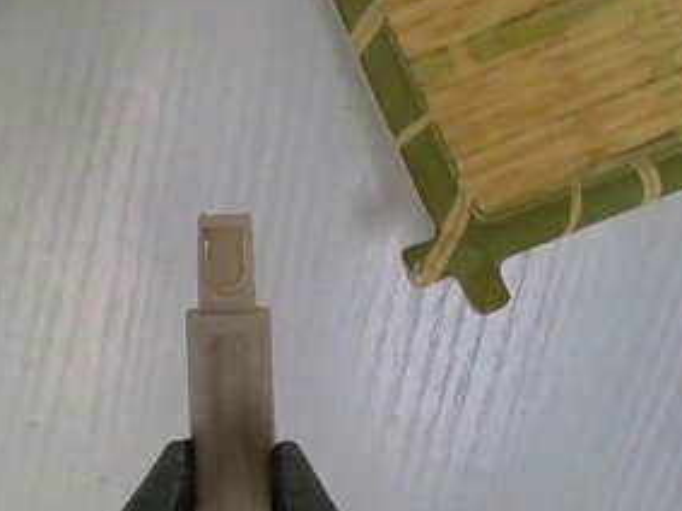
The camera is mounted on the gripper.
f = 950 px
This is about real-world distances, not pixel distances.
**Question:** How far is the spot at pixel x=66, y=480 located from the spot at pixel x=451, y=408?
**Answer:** 97 mm

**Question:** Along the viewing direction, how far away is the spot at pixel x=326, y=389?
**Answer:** 229 mm

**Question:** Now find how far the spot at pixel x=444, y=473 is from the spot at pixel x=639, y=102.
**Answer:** 98 mm

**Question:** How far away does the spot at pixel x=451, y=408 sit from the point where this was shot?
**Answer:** 233 mm

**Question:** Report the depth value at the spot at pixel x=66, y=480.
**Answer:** 228 mm

